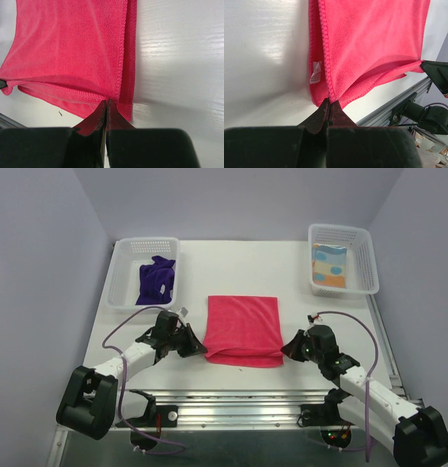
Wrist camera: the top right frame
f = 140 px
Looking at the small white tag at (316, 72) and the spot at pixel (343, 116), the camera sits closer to the spot at pixel (343, 116).
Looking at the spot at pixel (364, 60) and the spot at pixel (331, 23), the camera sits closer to the spot at pixel (331, 23).
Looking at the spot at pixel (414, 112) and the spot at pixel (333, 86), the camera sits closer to the spot at pixel (333, 86).
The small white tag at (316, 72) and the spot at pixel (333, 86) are 2.9 centimeters apart.
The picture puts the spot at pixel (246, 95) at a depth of 12.3 centimeters.
